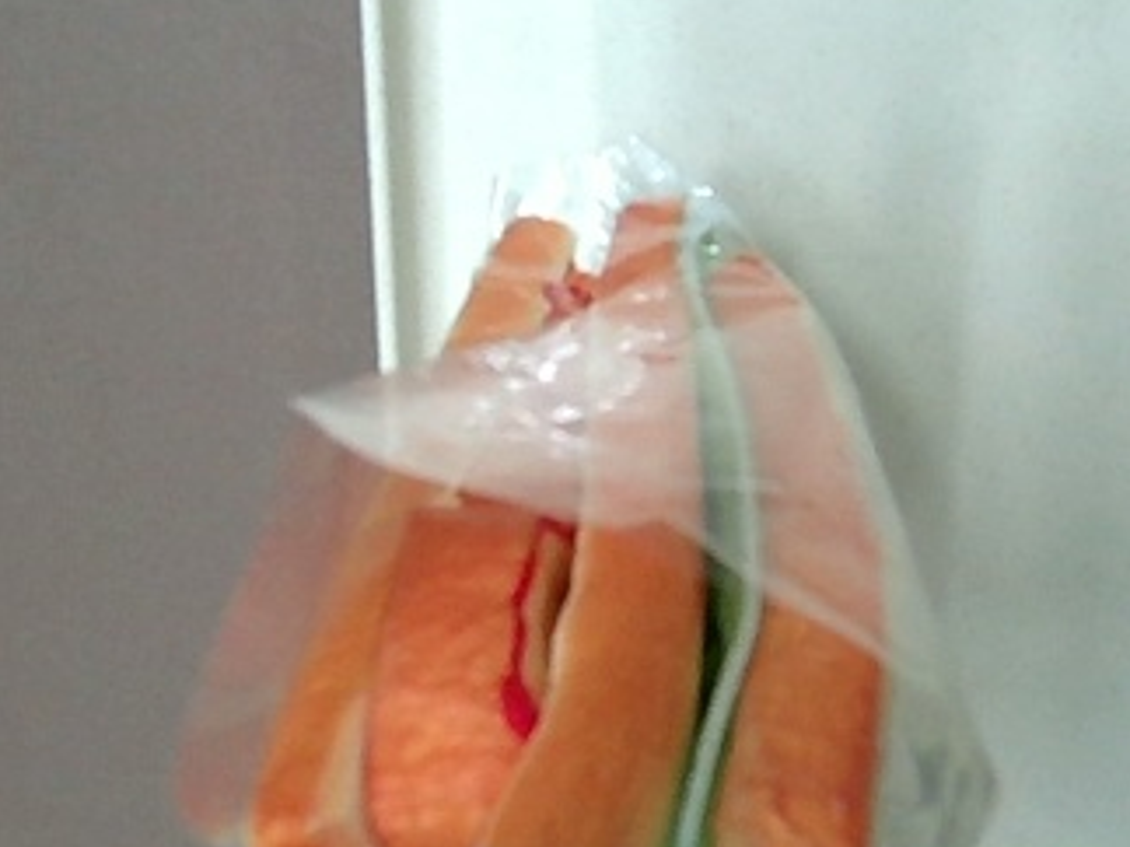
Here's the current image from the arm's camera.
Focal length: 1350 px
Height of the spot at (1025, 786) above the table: 0.0 centimeters.
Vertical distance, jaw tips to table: 10.2 centimeters.
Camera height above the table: 24.0 centimeters.
